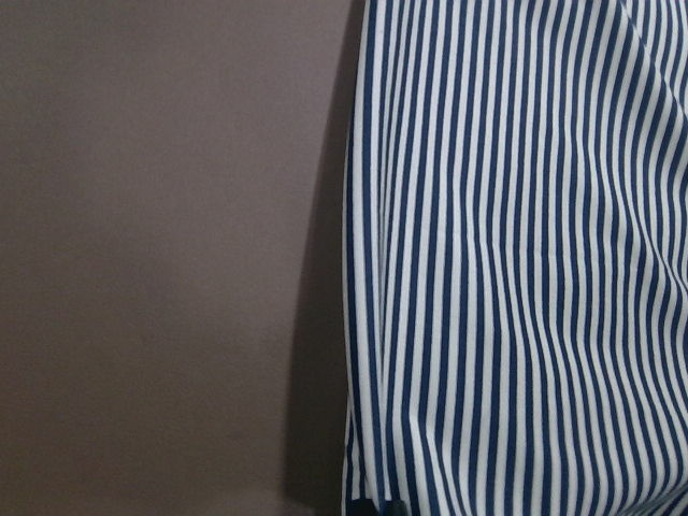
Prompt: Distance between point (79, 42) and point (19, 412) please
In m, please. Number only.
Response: 0.123

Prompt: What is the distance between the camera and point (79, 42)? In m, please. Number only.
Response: 0.170

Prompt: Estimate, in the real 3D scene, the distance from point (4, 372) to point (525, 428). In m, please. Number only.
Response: 0.179

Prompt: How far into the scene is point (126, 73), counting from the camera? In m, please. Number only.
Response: 0.173

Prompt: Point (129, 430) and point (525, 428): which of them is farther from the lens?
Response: point (525, 428)

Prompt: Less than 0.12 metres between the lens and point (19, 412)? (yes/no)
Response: No

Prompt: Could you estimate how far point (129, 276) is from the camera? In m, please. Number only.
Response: 0.167

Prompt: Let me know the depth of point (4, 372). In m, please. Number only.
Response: 0.154

